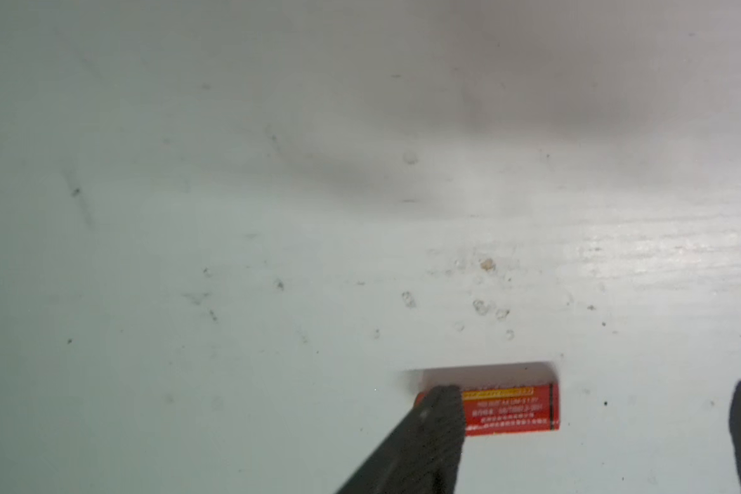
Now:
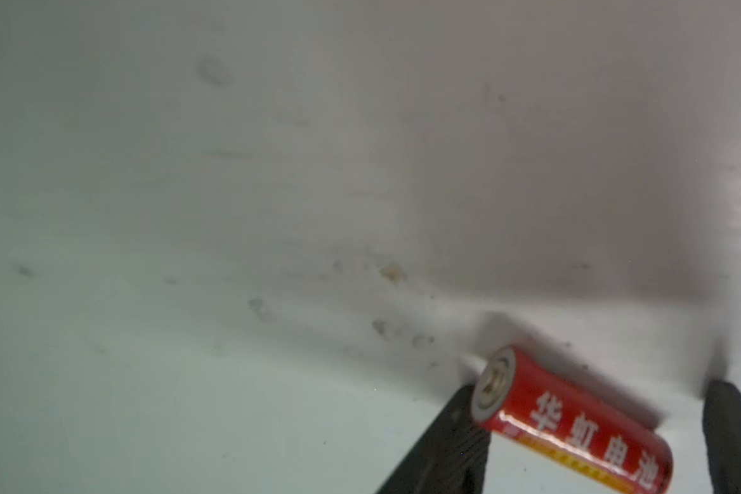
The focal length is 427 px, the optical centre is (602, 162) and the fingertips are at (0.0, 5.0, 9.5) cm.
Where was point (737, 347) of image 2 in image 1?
[700, 302]
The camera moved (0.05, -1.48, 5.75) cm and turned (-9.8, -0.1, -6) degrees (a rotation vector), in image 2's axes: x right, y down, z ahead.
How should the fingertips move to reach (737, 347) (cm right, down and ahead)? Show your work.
Match in image 1: (700, 302)
Lens distortion: small
Corrected for the turn = (700, 302) rotated by (9.8, 0.1, 6) degrees = (686, 234)
Parallax in y = 234 − 347 = -113 px
Pixels from centre = 234 − 162 = 72 px
Depth = (focal length × move down − pixels from centre × move ahead) / parallax = (427 × (-1.48) − 72 × 5.75) / (-113) = (-631.96 − 414) / (-113) = -1045.96 / (-113) = 9.3 cm
Right of the camera ≈ 3.0 cm
Down from the camera ≈ 3.8 cm
From the fingertips = (right, down, depth) − fingertips = (3.0, 3.8, 9.3) − (0.0, 5.0, 9.5) = (3.0, -1.2, -0.2) cm
Between the fingers? maybe
